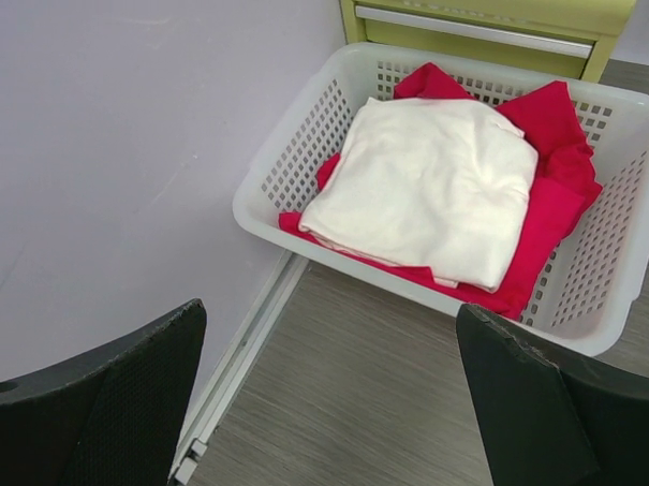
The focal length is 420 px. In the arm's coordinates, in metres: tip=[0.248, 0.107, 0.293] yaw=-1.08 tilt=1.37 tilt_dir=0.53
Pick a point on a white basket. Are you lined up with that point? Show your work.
White basket: at (592, 278)
Where the gripper would land if lowered straight down: (388, 419)
Gap right in the picture ≈ 0.180 m
Gap up in the picture ≈ 0.097 m
Picture right, in the arm's axes = (cos(yaw), sin(yaw)) = (cos(-1.08), sin(-1.08)) = (0.471, -0.882)
Picture up, in the arm's axes = (-sin(yaw), cos(yaw)) = (0.882, 0.471)
Move = gap right × picture right + gap up × picture up = 0.180 × (0.471, -0.882) + 0.097 × (0.882, 0.471) = (0.170, -0.113) m
Goal = tip + move = (0.248, 0.107) + (0.170, -0.113) = (0.418, -0.006) m
Length of the move = √(0.170² + (-0.113)²) = 0.204 m
Lined up (within 0.02 m)? 0.204 ≥ 0.02, so no
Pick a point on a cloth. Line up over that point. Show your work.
Cloth: at (440, 201)
Where the gripper would land if lowered straight down: (388, 419)
Gap right in the picture ≈ 0.065 m
Gap up in the picture ≈ 0.192 m
Picture right, in the arm's axes = (cos(yaw), sin(yaw)) = (cos(-1.08), sin(-1.08)) = (0.471, -0.882)
Picture up, in the arm's axes = (-sin(yaw), cos(yaw)) = (0.882, 0.471)
Move = gap right × picture right + gap up × picture up = 0.065 × (0.471, -0.882) + 0.192 × (0.882, 0.471) = (0.200, 0.033) m
Goal = tip + move = (0.248, 0.107) + (0.200, 0.033) = (0.448, 0.140) m
Length of the move = √(0.200² + 0.033²) = 0.203 m
Lined up before the move (within 0.02 m)? 0.203 ≥ 0.02, so no
